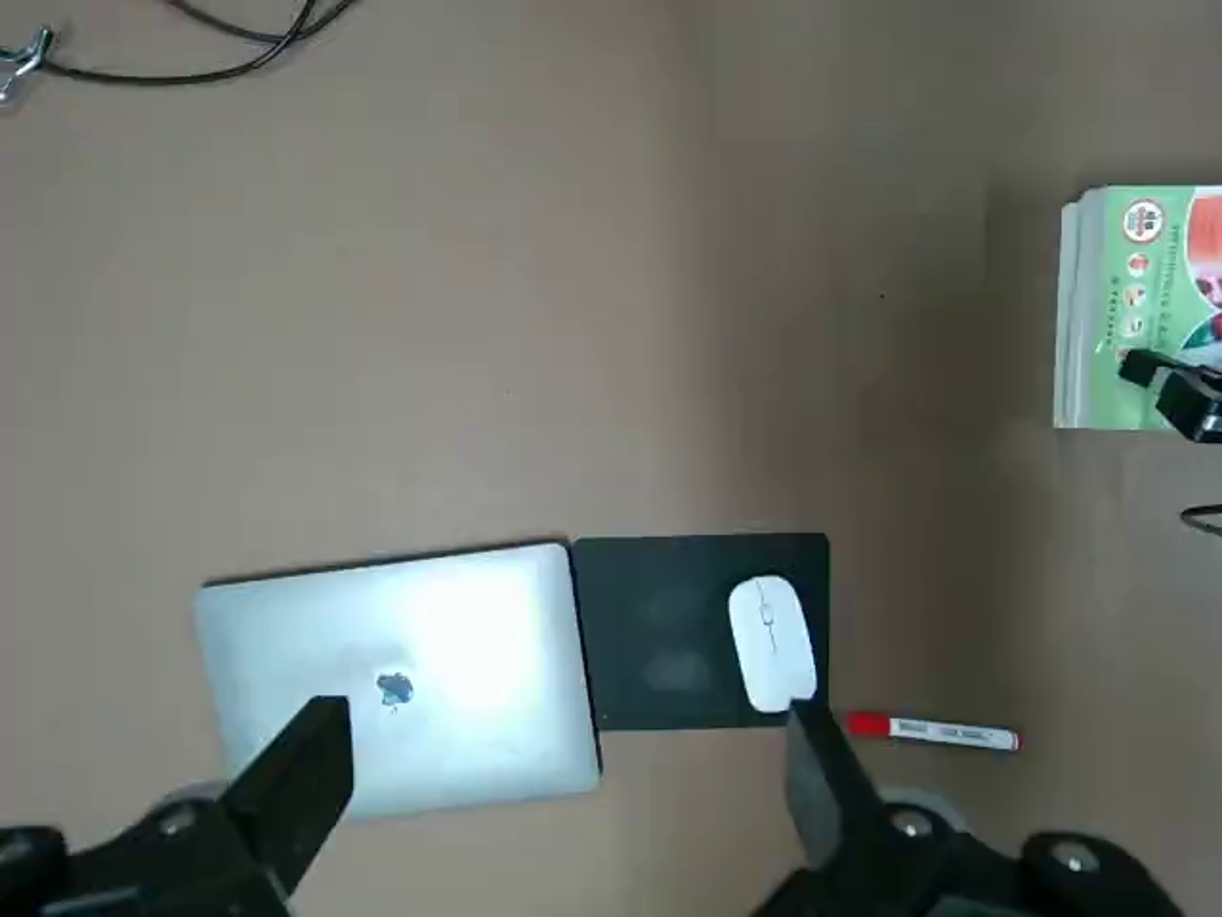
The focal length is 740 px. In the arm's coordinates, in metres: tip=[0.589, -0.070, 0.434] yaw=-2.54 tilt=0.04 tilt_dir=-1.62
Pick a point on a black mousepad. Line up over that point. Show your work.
Black mousepad: pixel (652, 593)
Going straight down, the gripper lands at: (600, 479)
Gap right in the picture ≈ 0.041 m
Gap up in the picture ≈ -0.092 m
Picture right, in the arm's axes = (cos(yaw), sin(yaw)) = (cos(-2.54), sin(-2.54)) = (-0.824, -0.566)
Picture up, in the arm's axes = (-sin(yaw), cos(yaw)) = (0.566, -0.824)
Move = gap right * picture right + gap up * picture up = 0.041 * (-0.824, -0.566) + (-0.092) * (0.566, -0.824) = (-0.086, 0.053) m
Goal = tip + move = (0.589, -0.070) + (-0.086, 0.053) = (0.503, -0.017) m
Length of the move = sqrt((-0.086)^2 + 0.053^2) = 0.101 m
Lined up to begin with (within 0.02 m)? 0.101 >= 0.02, so no
